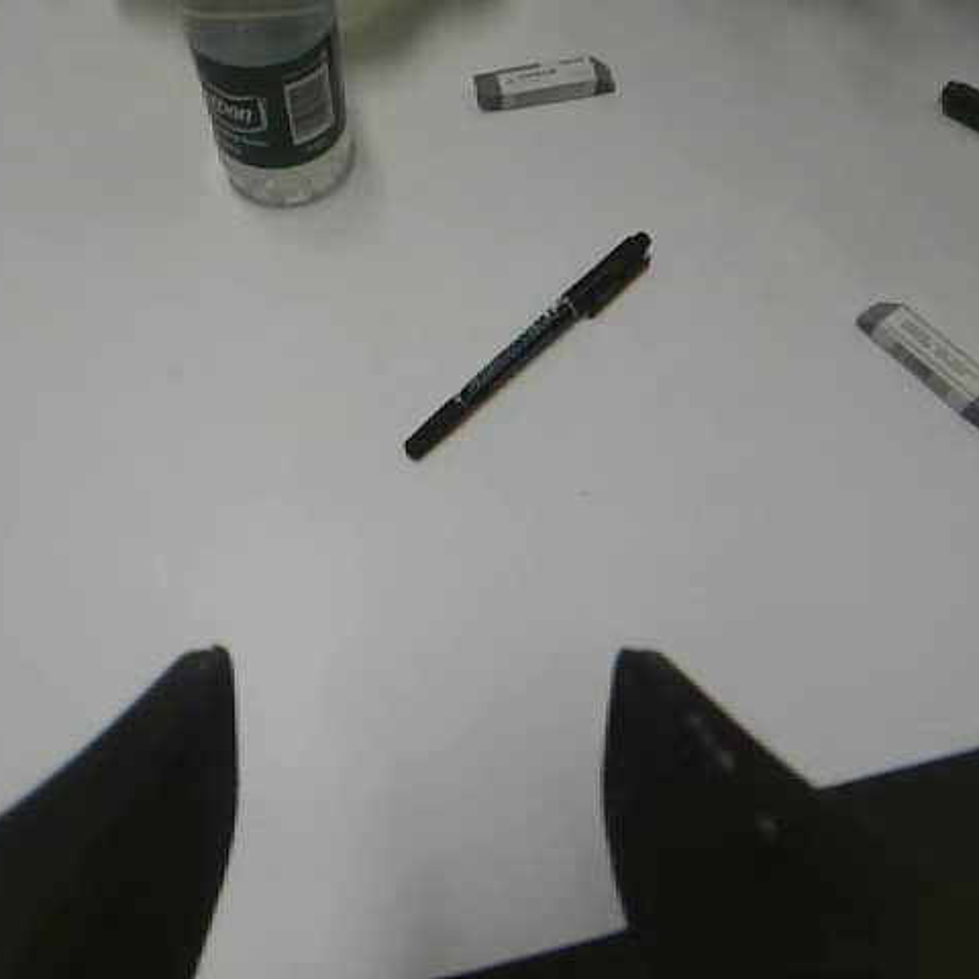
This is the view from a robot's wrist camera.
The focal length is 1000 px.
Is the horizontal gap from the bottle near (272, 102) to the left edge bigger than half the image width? no
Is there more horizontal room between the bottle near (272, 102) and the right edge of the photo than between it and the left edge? yes
